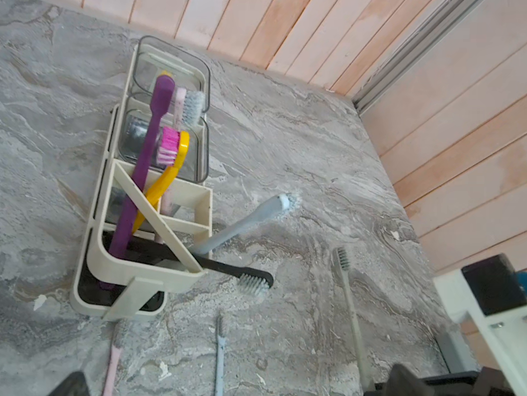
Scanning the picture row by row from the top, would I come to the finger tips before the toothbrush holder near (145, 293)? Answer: no
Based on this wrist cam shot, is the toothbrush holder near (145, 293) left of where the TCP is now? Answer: yes
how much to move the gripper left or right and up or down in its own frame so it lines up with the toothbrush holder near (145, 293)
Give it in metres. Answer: left: 0.066 m, down: 0.083 m
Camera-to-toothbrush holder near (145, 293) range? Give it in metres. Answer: 0.241 m
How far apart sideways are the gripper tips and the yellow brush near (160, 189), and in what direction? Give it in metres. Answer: left: 0.051 m
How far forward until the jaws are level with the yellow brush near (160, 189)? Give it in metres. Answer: 0.138 m
